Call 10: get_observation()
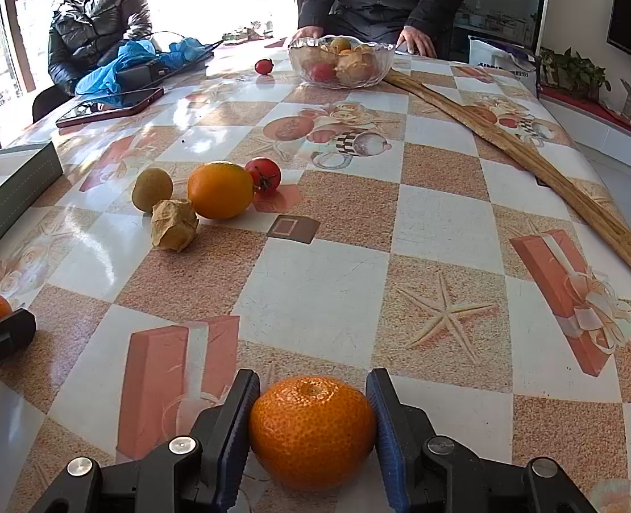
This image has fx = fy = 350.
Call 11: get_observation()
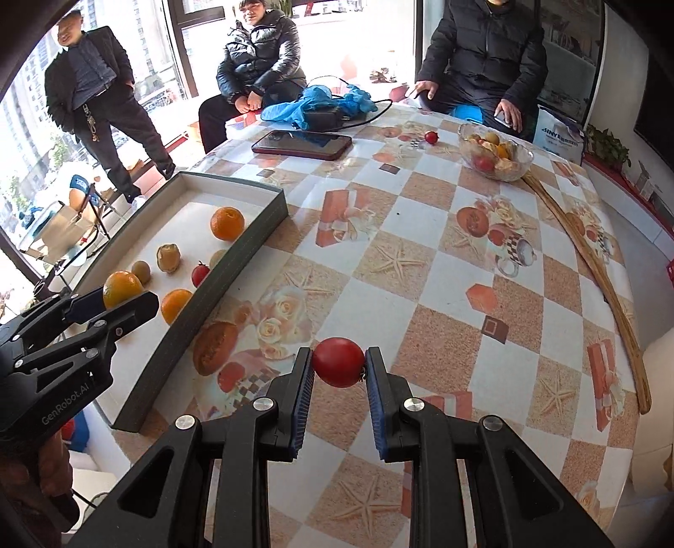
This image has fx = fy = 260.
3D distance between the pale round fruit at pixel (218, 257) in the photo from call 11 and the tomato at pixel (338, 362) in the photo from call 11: 0.173m
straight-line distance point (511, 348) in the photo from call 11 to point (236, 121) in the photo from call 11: 1.727m
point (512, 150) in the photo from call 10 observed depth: 0.243m
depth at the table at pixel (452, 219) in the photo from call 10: 0.193m
